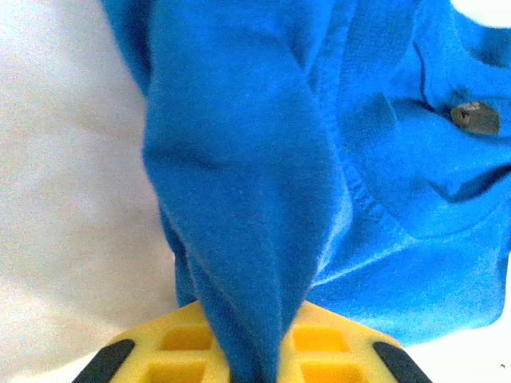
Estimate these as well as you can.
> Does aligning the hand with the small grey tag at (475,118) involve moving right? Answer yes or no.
Yes.
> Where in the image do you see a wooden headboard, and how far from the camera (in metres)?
Not found.
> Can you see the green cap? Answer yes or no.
No.
